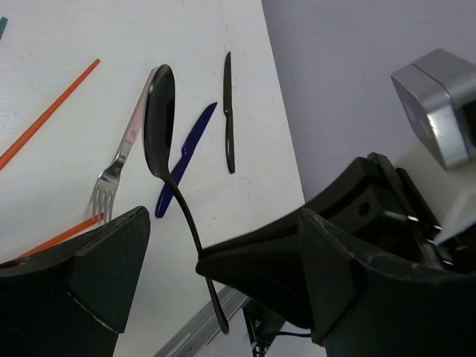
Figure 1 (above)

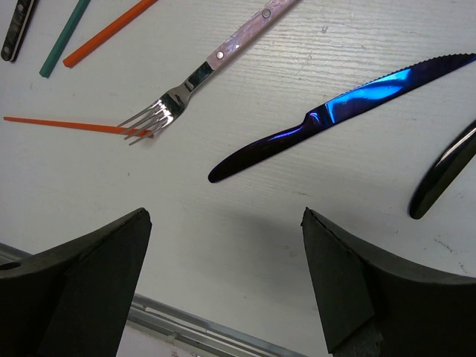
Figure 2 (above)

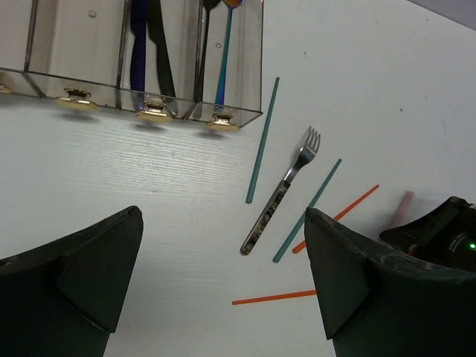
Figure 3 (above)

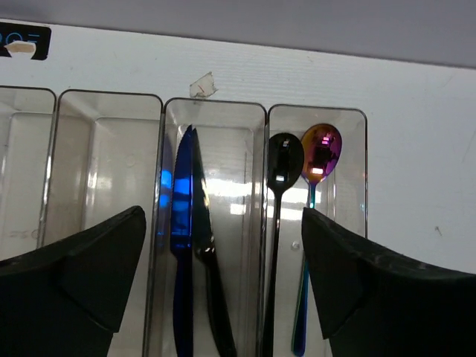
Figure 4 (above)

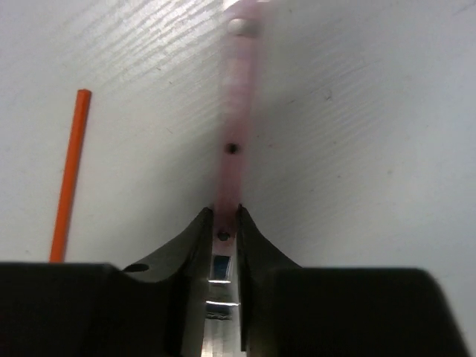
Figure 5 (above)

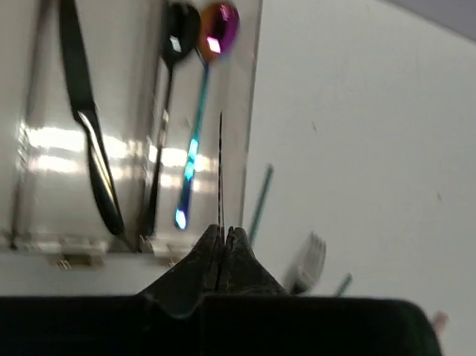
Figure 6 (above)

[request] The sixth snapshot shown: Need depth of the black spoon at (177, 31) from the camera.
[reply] approx. 31.5 centimetres
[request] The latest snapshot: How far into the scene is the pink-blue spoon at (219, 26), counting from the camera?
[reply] approx. 33.1 centimetres
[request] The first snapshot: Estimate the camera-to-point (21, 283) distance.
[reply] approx. 6.0 centimetres
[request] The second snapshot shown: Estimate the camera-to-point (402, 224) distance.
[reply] approx. 22.8 centimetres
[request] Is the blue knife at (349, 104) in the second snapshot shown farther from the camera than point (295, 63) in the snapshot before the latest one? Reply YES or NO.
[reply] YES
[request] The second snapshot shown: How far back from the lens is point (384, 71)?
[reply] approx. 21.0 centimetres
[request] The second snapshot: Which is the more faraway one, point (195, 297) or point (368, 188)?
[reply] point (195, 297)
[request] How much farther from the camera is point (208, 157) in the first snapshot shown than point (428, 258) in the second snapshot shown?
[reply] 22.2 centimetres
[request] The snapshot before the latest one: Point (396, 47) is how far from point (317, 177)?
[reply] approx. 6.2 centimetres
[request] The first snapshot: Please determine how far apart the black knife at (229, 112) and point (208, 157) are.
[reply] approx. 10.1 centimetres
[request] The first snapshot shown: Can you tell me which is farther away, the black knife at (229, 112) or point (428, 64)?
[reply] the black knife at (229, 112)
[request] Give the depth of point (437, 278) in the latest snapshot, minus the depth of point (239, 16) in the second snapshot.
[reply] 23.4 centimetres
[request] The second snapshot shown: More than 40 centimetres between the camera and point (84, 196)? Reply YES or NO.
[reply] NO
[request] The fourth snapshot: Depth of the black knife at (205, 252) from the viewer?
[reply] approx. 26.3 centimetres
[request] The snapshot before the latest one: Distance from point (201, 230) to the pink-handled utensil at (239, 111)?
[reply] approx. 5.2 centimetres
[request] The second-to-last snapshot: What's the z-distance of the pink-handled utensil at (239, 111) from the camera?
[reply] approx. 12.4 centimetres
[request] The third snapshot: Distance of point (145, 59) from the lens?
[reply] approx. 35.8 centimetres
